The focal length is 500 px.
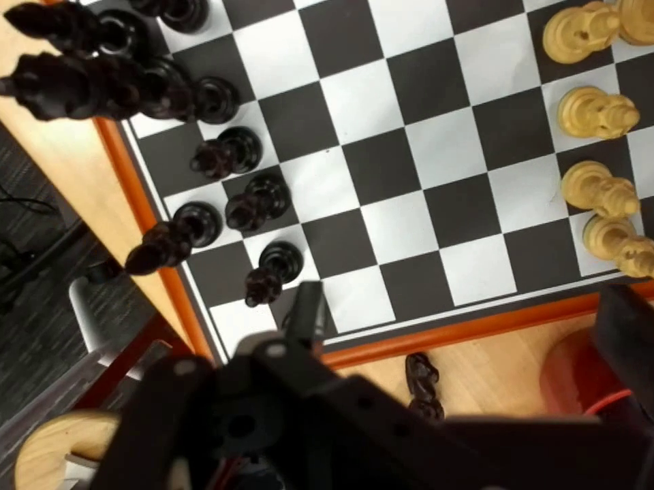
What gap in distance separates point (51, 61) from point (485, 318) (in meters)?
0.267

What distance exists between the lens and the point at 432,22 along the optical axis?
0.271m

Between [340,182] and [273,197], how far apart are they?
1.66 inches

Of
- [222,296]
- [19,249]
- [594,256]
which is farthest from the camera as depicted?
[19,249]

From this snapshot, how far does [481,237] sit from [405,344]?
8.9 centimetres

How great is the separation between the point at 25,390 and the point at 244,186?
1811 millimetres

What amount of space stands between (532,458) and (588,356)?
0.254 m

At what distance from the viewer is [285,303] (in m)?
0.334

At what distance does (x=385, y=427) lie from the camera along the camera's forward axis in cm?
8.3

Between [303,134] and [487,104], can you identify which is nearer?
[487,104]

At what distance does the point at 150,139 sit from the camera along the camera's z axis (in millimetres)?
318

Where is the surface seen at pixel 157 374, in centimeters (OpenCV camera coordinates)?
(-3.5, 2.7, 10.6)

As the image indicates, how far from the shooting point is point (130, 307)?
5.176 ft

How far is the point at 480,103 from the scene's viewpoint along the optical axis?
0.278m

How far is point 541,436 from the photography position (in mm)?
87

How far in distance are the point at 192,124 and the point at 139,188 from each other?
5.8 cm

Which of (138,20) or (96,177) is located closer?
(138,20)

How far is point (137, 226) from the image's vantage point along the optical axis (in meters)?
0.358

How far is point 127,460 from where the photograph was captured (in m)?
0.084

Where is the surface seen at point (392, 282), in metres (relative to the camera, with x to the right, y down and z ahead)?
(0.042, 0.024, 0.317)

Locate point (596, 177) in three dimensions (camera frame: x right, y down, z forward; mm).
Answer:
(148, -37, 264)

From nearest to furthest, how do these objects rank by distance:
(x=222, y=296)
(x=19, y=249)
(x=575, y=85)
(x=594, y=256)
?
(x=575, y=85) < (x=594, y=256) < (x=222, y=296) < (x=19, y=249)

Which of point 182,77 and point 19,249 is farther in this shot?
point 19,249
